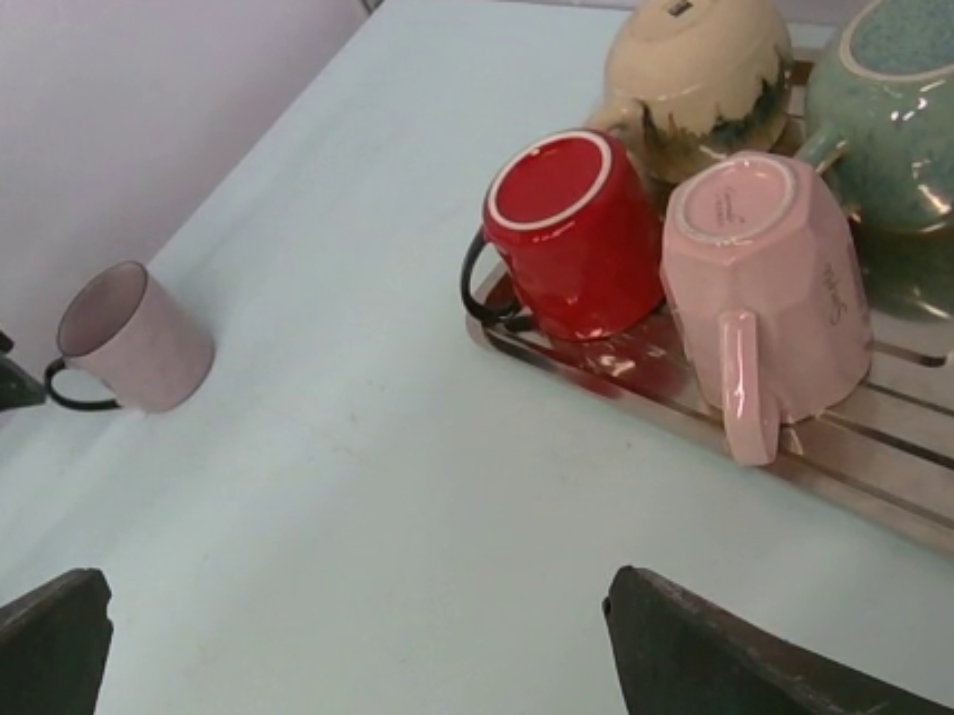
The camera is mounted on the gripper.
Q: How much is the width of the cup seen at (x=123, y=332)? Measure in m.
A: 0.112 m.
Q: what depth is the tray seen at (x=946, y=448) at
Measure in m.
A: 0.376 m.
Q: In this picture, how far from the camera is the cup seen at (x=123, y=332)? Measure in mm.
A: 626 mm.
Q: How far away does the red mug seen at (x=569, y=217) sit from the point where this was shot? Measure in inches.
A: 17.5 in.
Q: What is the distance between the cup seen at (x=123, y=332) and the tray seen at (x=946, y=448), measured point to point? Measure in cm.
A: 50.3 cm.
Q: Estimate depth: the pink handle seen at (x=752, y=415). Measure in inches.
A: 14.7 in.
